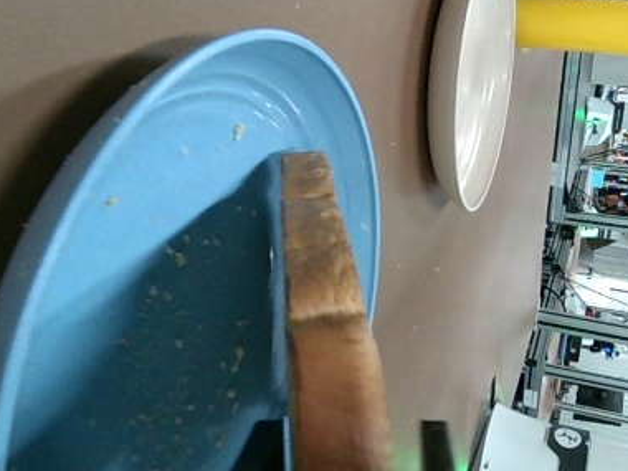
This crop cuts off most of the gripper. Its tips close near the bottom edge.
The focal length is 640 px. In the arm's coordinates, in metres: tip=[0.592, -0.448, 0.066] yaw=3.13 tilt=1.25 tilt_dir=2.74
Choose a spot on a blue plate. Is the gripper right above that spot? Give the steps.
Blue plate: pixel (131, 364)
Going straight down, the gripper lands at: (139, 399)
Error right in the image ~ 0.000 m
Error up in the image ~ 0.013 m
Image right, in the arm's axes = (cos(yaw), sin(yaw)) = (cos(3.13), sin(3.13)) = (-1.000, 0.012)
Image up, in the arm's axes = (-sin(yaw), cos(yaw)) = (-0.012, -1.000)
Move = error right * image right + error up * image up = 0.000 * (-1.000, 0.012) + 0.013 * (-0.012, -1.000) = (0.000, -0.013) m
New position = tip + move = (0.592, -0.448) + (0.000, -0.013) = (0.592, -0.461) m
Length of the move = sqrt(0.000**2 + (-0.013)**2) = 0.013 m
Lined up (within 0.02 m)? 0.013 < 0.02, so yes
